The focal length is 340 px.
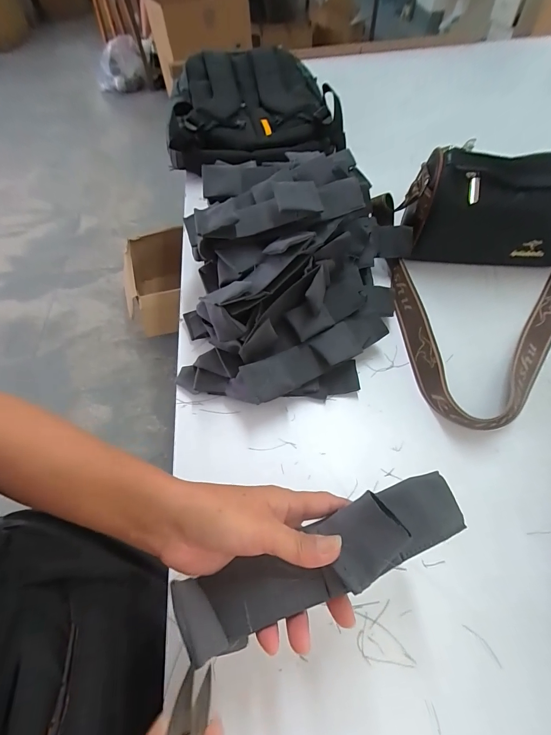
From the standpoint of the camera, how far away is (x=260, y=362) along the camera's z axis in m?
0.390

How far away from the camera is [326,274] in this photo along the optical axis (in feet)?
1.329

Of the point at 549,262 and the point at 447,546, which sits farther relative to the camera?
the point at 549,262

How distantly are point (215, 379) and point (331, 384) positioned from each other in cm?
14.1

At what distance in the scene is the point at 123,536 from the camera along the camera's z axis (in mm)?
224

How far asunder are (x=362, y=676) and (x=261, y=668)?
0.082 m

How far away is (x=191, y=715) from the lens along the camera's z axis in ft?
0.572

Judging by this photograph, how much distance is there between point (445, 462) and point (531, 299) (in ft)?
0.972

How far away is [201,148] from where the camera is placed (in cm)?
67.6

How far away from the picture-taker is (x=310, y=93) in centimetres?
79.2

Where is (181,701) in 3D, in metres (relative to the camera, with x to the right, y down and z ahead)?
(-0.049, 0.173, 0.177)

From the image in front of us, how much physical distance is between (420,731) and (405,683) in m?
0.027

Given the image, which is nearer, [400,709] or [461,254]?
[400,709]

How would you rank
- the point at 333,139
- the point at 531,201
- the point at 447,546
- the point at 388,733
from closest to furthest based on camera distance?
the point at 388,733, the point at 447,546, the point at 531,201, the point at 333,139

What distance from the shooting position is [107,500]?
0.720 feet

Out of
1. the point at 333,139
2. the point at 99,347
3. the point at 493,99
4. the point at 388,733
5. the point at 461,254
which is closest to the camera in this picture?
the point at 388,733

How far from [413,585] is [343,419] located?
172 millimetres

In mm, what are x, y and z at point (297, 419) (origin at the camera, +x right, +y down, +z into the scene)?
(27, 61, 404)

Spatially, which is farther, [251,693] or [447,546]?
[447,546]

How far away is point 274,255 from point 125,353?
4.230ft

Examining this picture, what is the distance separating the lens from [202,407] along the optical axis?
16.47 inches

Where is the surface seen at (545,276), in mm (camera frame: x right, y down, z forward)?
(411, -138, 519)

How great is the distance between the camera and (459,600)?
0.996ft
